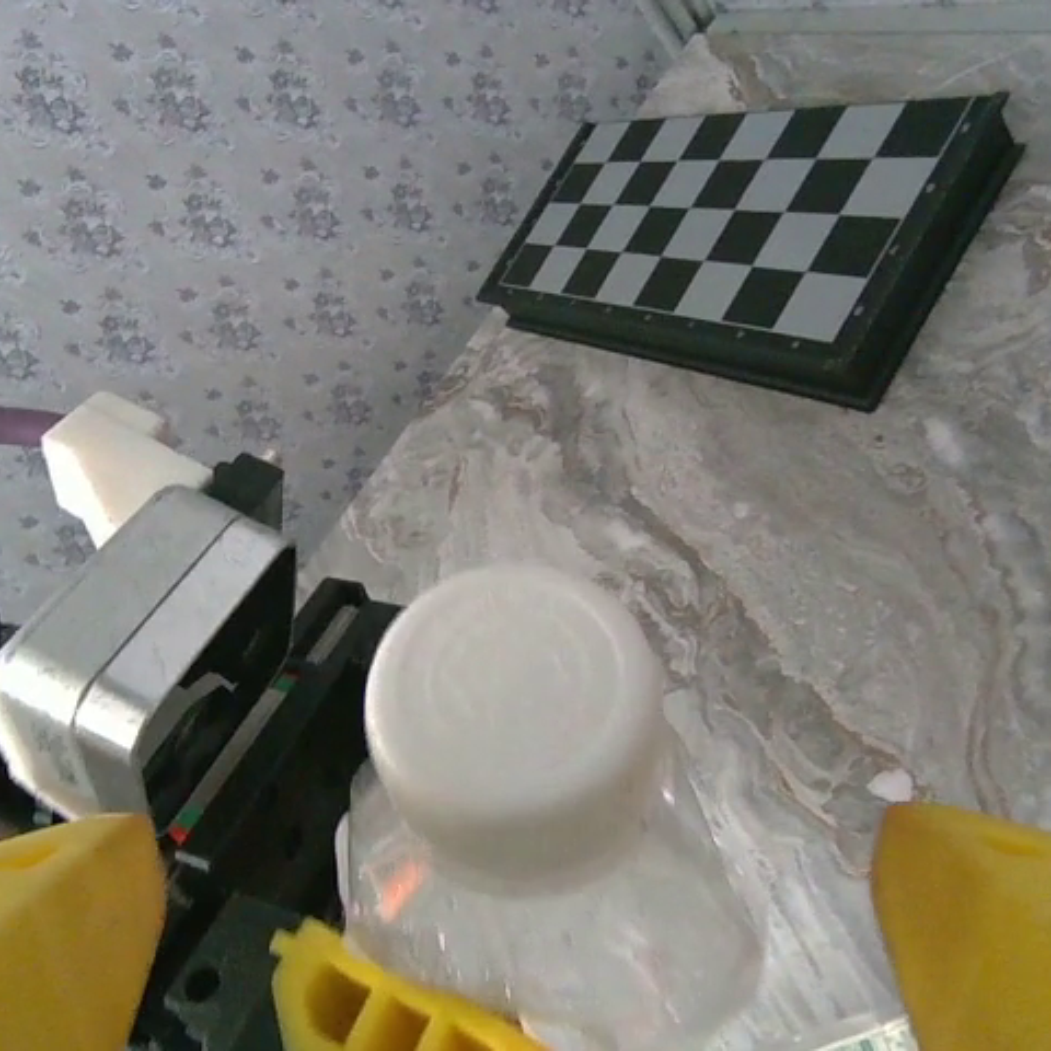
> To get the small bottle onto the white cap at pixel 513,695, is the required image direction down or up?
Up.
> Is the white cap at pixel 513,695 narrow enough for gripper fingers that max out at 1.4 cm?
No.
